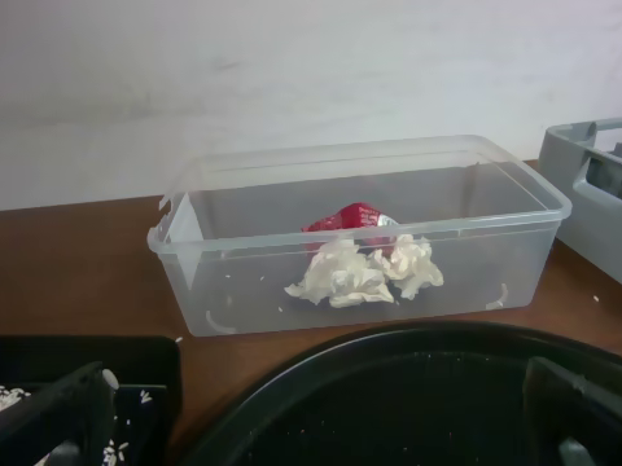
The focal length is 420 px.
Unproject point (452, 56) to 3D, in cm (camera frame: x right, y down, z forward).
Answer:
(18.6, -23.2, 54.5)

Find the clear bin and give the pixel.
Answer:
[358,233]

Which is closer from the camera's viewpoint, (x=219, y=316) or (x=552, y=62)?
(x=219, y=316)

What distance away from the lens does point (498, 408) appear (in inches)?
10.61

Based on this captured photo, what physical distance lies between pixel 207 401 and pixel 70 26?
461 millimetres

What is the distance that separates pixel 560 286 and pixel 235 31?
453mm

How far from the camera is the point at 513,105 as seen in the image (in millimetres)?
584

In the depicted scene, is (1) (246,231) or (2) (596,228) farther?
(1) (246,231)

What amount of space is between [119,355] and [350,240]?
0.181 m

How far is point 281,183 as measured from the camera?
1.516ft

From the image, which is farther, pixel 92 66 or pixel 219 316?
pixel 92 66

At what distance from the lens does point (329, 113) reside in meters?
0.570

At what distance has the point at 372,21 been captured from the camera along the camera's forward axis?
0.517 m

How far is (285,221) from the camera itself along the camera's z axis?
0.483 m

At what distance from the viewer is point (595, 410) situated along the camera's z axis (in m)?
0.070

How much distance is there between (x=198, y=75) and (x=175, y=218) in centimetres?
26.7

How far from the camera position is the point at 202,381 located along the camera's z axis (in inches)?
12.30

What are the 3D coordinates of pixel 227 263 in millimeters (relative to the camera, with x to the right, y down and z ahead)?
(-59, 22, 302)
